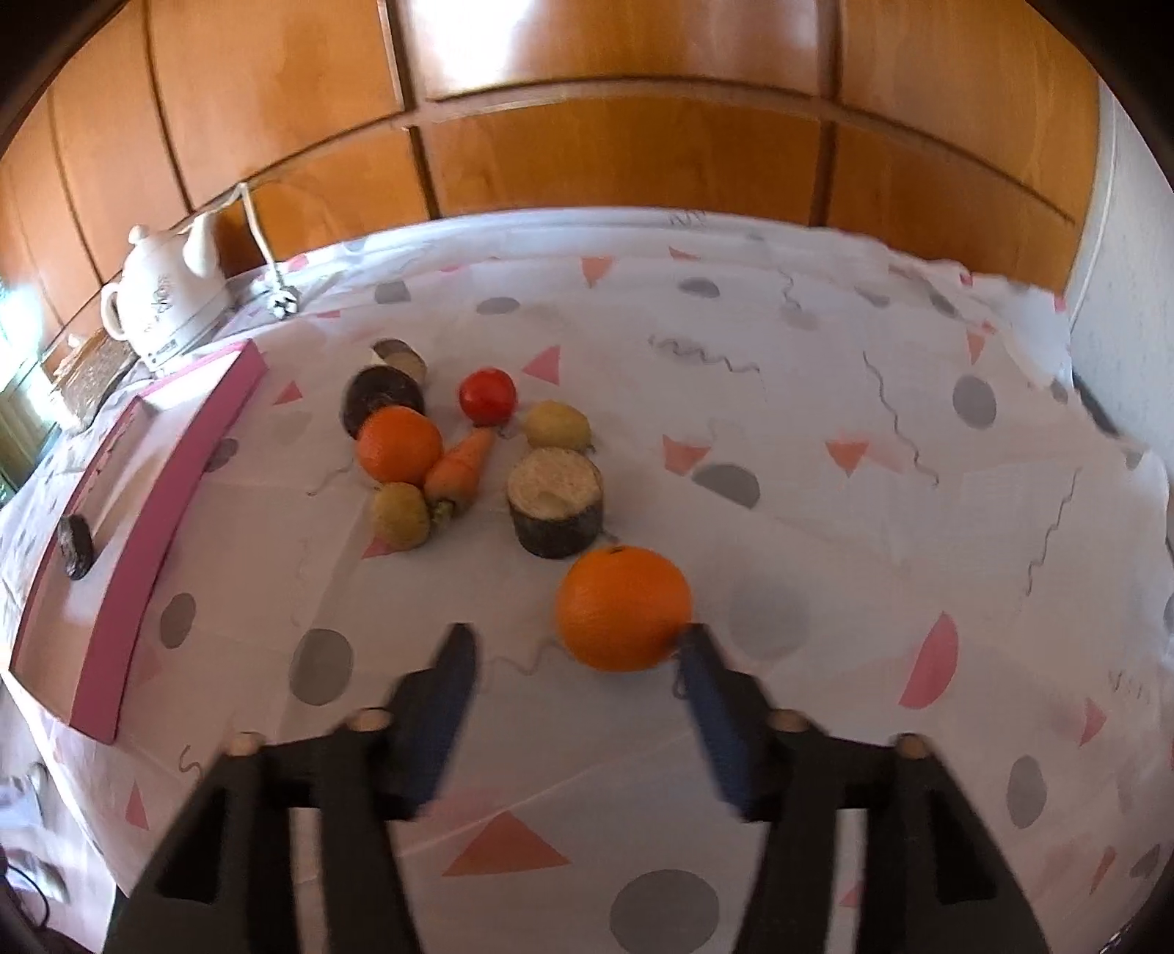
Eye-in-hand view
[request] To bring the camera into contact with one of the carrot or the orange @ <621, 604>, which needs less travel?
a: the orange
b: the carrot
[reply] a
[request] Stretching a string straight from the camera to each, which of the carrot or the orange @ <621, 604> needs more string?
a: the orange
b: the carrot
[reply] b
